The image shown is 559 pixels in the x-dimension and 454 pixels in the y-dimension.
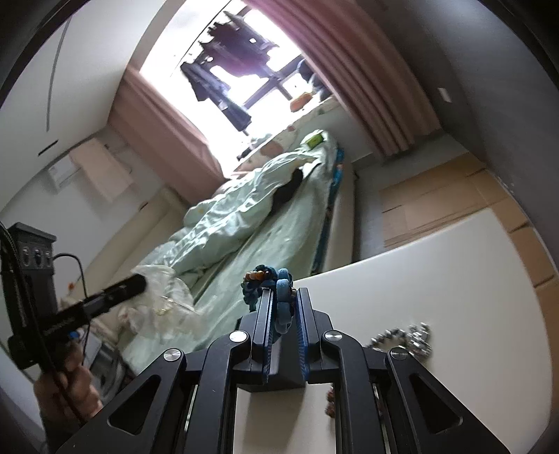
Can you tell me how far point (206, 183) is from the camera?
6.784 feet

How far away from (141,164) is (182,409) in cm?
298.2

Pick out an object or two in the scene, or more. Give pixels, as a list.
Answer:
- clear bag (164,297)

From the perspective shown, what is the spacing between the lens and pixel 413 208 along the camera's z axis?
0.929 meters

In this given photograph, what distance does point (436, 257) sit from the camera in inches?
8.91

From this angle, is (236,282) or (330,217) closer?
(236,282)

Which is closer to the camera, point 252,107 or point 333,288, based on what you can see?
point 333,288

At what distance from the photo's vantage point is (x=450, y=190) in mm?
798

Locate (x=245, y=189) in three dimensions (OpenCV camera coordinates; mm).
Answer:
(-225, -315, 1293)

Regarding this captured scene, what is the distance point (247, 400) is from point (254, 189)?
81.5 centimetres

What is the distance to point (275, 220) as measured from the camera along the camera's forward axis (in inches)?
29.65

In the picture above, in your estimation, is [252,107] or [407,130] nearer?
[407,130]

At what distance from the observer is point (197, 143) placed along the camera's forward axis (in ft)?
5.769

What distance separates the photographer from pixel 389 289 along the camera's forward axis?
0.255 meters

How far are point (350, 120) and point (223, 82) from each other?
5.455 feet

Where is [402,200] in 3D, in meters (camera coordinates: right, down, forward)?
(0.657, -0.220, 1.032)

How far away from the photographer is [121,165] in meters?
1.888

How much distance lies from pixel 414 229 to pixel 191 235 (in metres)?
1.253
